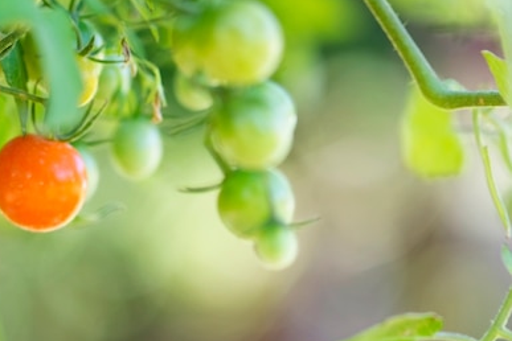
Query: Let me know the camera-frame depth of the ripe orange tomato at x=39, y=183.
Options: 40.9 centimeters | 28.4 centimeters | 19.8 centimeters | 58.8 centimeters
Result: 40.9 centimeters
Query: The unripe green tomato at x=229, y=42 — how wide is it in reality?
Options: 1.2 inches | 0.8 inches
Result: 1.2 inches
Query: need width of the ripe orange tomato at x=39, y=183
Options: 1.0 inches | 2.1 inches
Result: 1.0 inches
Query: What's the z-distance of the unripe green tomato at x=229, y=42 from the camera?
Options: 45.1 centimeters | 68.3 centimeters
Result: 45.1 centimeters
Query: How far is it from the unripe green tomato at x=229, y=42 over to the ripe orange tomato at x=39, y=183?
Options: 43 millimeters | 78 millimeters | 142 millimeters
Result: 78 millimeters
